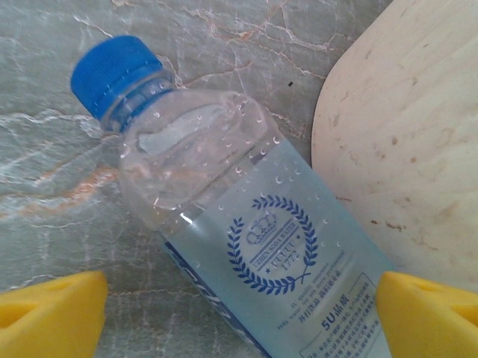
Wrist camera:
In the photo, the bottle appears, relative to the blue cap seen at <120, 61>, more to the right.
In image terms, the vertical direction the blue cap seen at <120, 61> must move to reach the bottle is down.
